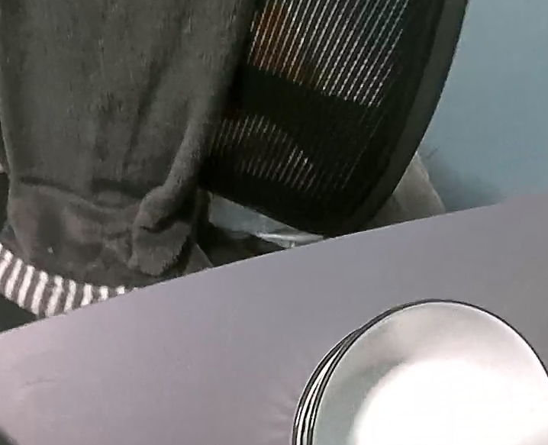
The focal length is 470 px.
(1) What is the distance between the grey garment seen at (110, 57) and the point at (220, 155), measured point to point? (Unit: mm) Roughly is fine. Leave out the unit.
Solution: 119
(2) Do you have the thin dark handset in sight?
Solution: no
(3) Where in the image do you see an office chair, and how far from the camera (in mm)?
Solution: (339, 57), 256 millimetres
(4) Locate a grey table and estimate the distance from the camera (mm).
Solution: (178, 362), 207 millimetres
